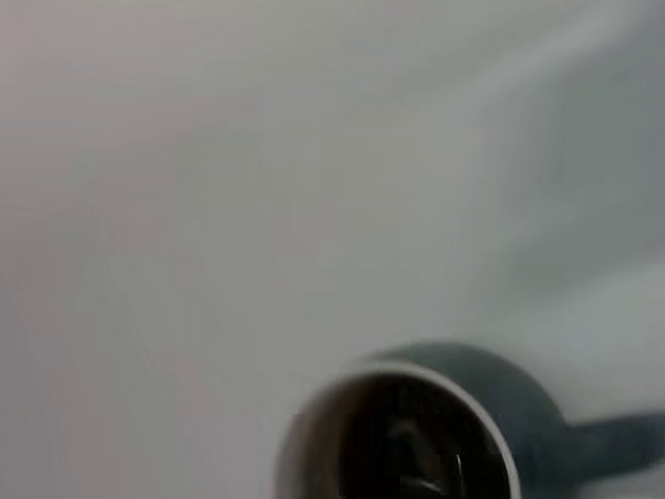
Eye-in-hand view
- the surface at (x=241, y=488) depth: 34.9 centimeters
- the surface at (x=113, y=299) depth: 39.3 centimeters
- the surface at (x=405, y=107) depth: 34.0 centimeters
